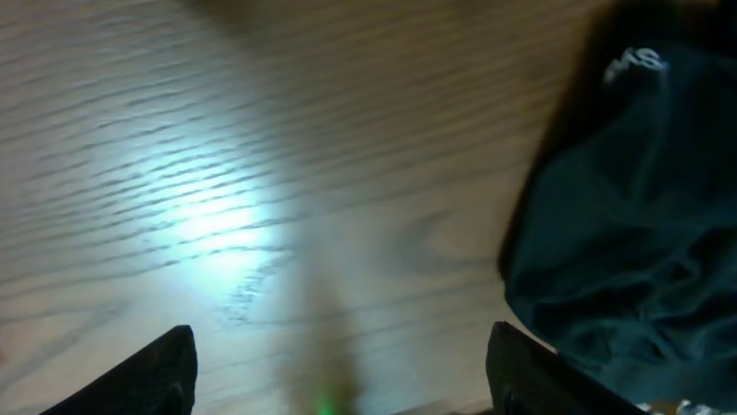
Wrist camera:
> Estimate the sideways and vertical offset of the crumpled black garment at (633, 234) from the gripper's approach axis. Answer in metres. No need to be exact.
Go 0.16 metres to the right and 0.04 metres down.
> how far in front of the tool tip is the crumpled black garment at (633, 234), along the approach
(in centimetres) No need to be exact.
It's 13 centimetres.
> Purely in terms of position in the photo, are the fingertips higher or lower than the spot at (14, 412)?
In the photo, the fingertips appear higher than the spot at (14, 412).
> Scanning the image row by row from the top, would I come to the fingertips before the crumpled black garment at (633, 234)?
No.
